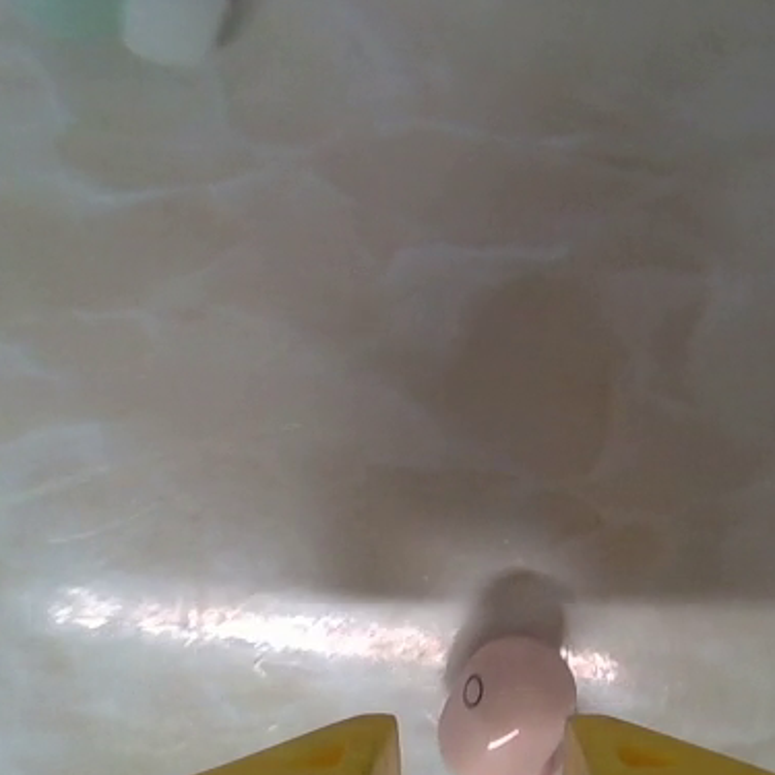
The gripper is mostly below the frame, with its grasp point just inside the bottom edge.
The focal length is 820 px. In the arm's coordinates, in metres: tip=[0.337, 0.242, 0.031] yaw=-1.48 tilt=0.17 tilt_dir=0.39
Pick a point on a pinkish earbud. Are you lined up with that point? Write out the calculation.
Pinkish earbud: pixel (511, 701)
Where the gripper would land: (486, 709)
Error right in the image ≈ 0.003 m
Error up in the image ≈ 0.001 m
Image right, in the arm's axes = (cos(yaw), sin(yaw)) = (cos(-1.48), sin(-1.48)) = (0.091, -0.996)
Image up, in the arm's axes = (-sin(yaw), cos(yaw)) = (0.996, 0.091)
Move = error right · image right + error up · image up = 0.003 · (0.091, -0.996) + 0.001 · (0.996, 0.091) = (0.001, -0.003) m
New position = tip + move = (0.337, 0.242) + (0.001, -0.003) = (0.338, 0.239) m
Distance to move = √(0.001² + (-0.003)²) = 0.003 m
Lined up (within 0.02 m)? 0.003 < 0.02, so yes
